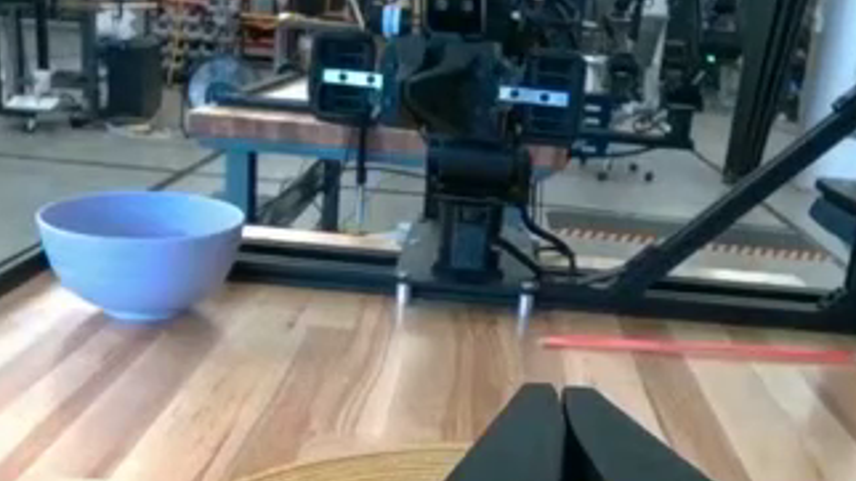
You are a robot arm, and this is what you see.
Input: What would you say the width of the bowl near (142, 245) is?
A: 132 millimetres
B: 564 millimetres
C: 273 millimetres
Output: A
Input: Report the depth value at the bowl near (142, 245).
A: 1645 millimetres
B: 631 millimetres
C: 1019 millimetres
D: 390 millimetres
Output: B
